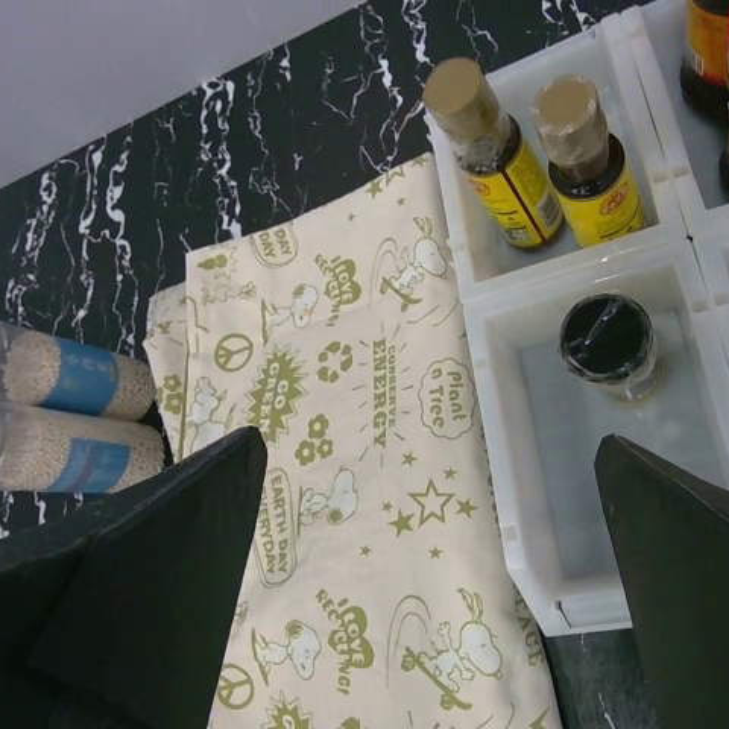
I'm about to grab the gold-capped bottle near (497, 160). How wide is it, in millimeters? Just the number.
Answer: 34
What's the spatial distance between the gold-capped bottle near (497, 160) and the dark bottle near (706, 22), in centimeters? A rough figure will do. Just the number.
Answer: 12
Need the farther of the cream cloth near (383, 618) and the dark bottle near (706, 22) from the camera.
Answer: cream cloth
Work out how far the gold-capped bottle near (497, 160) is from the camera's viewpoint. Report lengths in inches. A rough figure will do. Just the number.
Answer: 12
